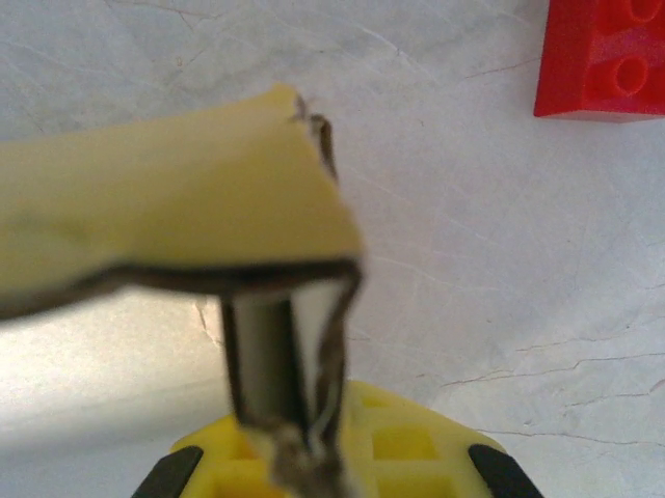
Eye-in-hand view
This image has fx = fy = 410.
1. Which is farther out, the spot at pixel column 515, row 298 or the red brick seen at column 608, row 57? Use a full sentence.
Of the spot at pixel column 515, row 298 and the red brick seen at column 608, row 57, the more remote from the camera is the spot at pixel column 515, row 298.
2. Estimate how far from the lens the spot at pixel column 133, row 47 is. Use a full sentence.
The distance between the lens and the spot at pixel column 133, row 47 is 10.2 cm.
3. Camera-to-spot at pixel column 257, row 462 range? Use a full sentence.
The z-distance from the camera to the spot at pixel column 257, row 462 is 6.2 cm.
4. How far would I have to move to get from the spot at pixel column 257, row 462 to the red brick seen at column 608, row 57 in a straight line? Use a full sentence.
From the spot at pixel column 257, row 462 to the red brick seen at column 608, row 57 it is 12.2 cm.
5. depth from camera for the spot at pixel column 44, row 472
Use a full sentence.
The distance between the lens and the spot at pixel column 44, row 472 is 12.4 cm.
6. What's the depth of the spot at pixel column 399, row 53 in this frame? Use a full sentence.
Measured from the camera, the spot at pixel column 399, row 53 is 11.1 cm away.
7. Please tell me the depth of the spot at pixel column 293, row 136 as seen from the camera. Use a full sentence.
The z-distance from the camera to the spot at pixel column 293, row 136 is 10.7 cm.
